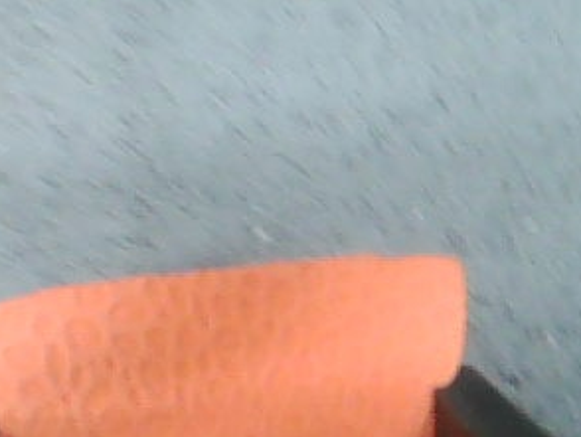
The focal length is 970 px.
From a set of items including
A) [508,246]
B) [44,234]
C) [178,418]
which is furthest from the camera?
[508,246]

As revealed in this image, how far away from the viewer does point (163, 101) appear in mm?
285

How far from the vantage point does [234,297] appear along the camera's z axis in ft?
0.346

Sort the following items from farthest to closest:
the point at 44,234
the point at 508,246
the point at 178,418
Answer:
the point at 508,246
the point at 44,234
the point at 178,418

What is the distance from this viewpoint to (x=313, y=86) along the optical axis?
0.296m

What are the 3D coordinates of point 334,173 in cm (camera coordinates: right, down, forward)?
(1.3, -1.3, 28.7)

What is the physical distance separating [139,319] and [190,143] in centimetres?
18.3

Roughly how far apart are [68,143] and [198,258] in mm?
51

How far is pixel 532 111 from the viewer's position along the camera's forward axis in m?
0.304

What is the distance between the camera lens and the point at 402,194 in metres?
0.288

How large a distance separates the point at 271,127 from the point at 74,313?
191 mm

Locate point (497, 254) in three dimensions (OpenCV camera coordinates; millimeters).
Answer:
(59, 10, 286)

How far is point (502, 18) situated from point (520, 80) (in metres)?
0.022

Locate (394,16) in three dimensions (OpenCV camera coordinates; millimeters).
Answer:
(32, -63, 308)

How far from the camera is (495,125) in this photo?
300 mm

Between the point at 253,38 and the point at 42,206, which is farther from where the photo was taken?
the point at 253,38

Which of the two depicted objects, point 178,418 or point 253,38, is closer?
point 178,418

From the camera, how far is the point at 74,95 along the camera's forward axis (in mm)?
282

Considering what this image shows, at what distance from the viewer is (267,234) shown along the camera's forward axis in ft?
0.909

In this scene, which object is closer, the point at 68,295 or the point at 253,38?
the point at 68,295

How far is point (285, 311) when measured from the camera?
106 millimetres

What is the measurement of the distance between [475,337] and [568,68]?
0.094 m

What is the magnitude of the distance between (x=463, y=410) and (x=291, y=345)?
0.062 feet
